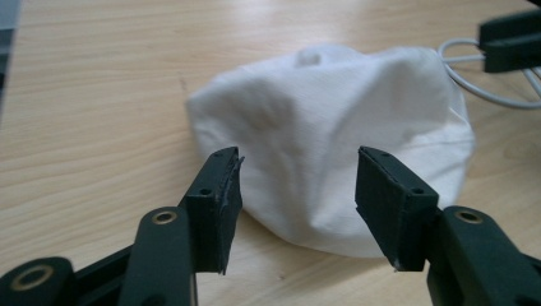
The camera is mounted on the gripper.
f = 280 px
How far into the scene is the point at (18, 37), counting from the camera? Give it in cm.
28.8 centimeters.
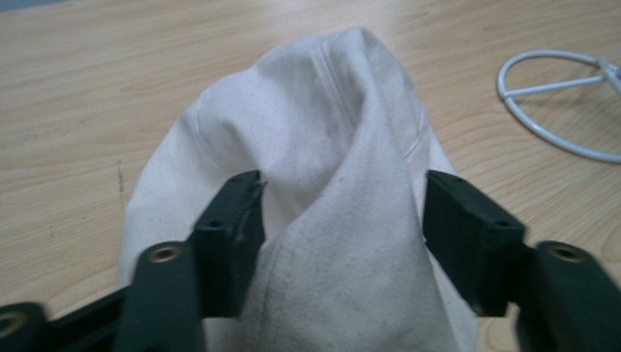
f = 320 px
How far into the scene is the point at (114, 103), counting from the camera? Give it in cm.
26.2 centimeters.
